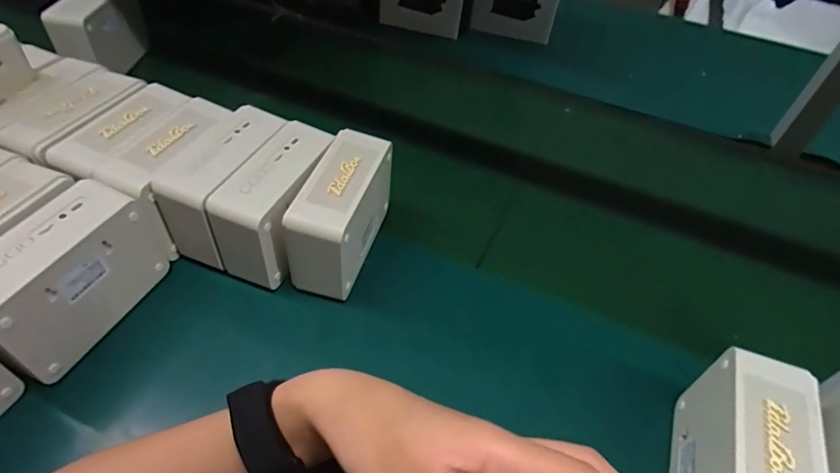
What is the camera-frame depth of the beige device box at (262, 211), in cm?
48.0
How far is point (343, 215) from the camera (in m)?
0.452
